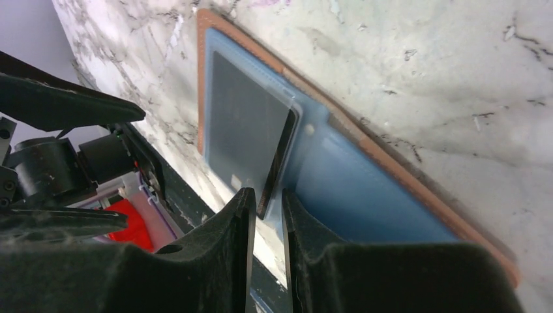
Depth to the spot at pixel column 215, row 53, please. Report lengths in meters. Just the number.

0.138

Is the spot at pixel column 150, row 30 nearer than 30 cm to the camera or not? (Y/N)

Y

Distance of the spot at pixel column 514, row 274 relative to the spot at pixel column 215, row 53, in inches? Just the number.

5.6

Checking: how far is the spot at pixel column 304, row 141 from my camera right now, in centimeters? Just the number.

11.8

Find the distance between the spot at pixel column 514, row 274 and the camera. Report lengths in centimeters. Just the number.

8.1

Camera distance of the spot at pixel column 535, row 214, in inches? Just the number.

2.8

